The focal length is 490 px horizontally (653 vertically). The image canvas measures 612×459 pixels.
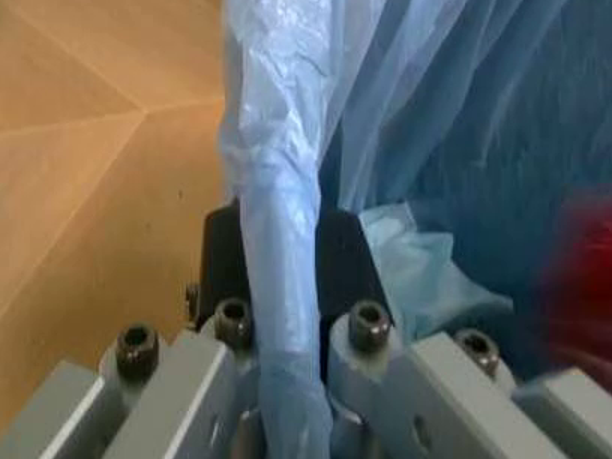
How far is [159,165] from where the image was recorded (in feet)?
1.549

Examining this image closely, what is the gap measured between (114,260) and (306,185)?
0.365 metres

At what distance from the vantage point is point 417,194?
0.247 meters

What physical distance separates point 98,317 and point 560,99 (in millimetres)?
355

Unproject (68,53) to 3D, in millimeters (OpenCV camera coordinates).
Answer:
(-262, -146, 496)

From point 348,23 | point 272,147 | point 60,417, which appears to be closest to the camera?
point 60,417

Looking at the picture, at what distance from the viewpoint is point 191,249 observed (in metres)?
0.448

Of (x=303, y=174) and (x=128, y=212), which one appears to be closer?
(x=303, y=174)

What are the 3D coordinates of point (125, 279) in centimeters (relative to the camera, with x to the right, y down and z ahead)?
(-16.4, 3.5, 42.2)

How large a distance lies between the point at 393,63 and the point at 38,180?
0.383m

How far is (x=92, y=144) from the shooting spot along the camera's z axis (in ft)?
1.516

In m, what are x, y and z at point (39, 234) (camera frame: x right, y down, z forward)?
(-0.245, 0.004, 0.416)

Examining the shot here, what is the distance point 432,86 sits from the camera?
8.29 inches

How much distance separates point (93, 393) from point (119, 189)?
1.328ft

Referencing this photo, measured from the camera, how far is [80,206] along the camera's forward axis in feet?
1.431

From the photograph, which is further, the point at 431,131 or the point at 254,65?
the point at 431,131

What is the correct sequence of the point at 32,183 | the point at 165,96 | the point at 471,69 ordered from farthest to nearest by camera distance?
the point at 165,96 > the point at 32,183 > the point at 471,69

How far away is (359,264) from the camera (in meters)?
0.115

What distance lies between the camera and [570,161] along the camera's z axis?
225mm

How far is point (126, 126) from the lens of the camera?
48.0 cm

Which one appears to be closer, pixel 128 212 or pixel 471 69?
pixel 471 69

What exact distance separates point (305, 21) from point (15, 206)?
40.9cm

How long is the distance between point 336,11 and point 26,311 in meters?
0.375
